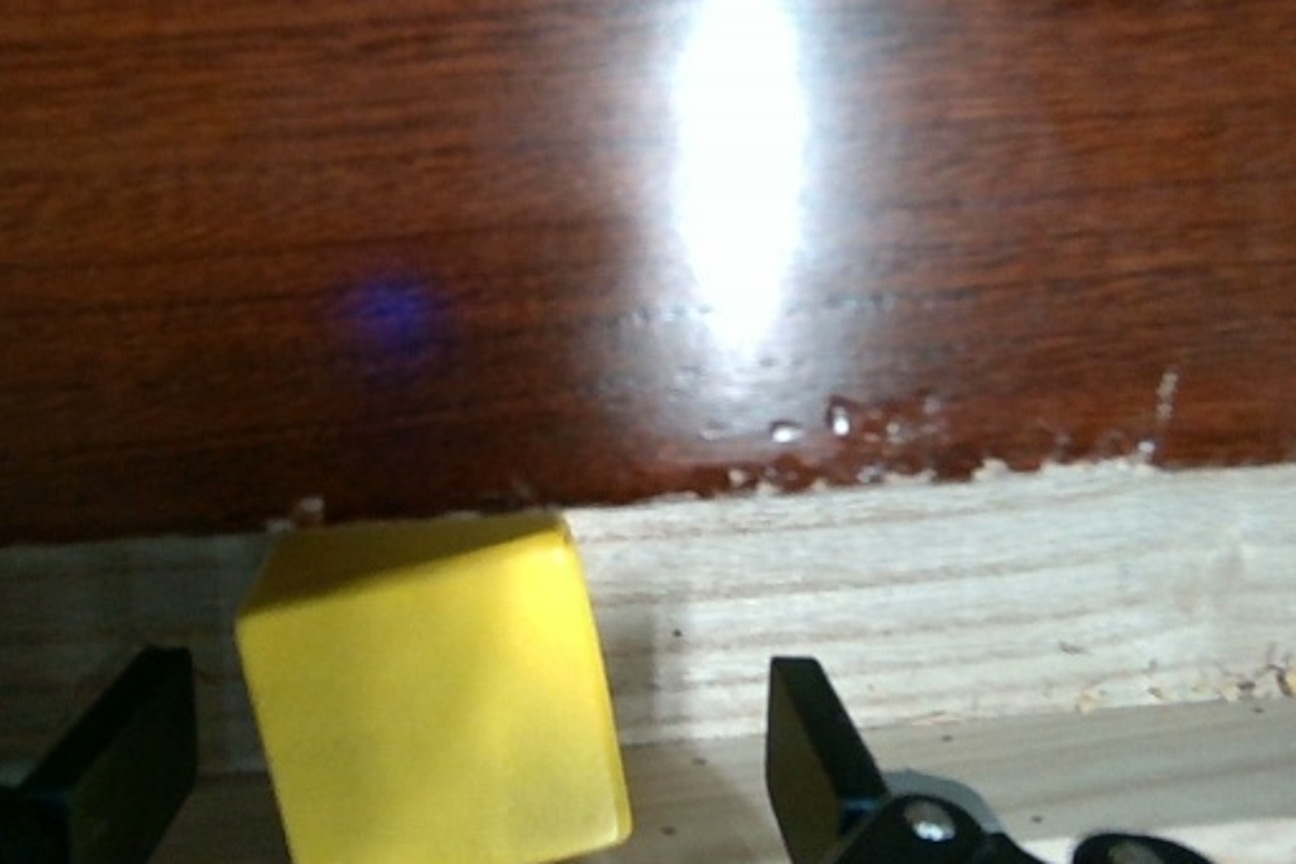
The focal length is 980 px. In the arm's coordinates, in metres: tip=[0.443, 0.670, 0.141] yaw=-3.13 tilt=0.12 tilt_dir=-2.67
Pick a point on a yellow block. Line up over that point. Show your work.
Yellow block: at (435, 713)
Going straight down, the gripper lands at: (490, 680)
Error right in the picture ≈ -0.009 m
Error up in the picture ≈ 0.005 m (measured in the arm's xy plane; from this camera angle, the point appears below the landing spot)
Picture right, in the arm's axes = (cos(yaw), sin(yaw)) = (cos(-3.13), sin(-3.13)) = (-1.000, -0.012)
Picture up, in the arm's axes = (-sin(yaw), cos(yaw)) = (0.012, -1.000)
Move = error right * picture right + error up * picture up = -0.009 * (-1.000, -0.012) + 0.005 * (0.012, -1.000) = (0.009, -0.005) m
New position = tip + move = (0.443, 0.670) + (0.009, -0.005) = (0.452, 0.665) m
Length of the move = sqrt(0.009^2 + (-0.005)^2) = 0.010 m
Lined up already (within 0.02 m)? 0.010 < 0.02, so yes
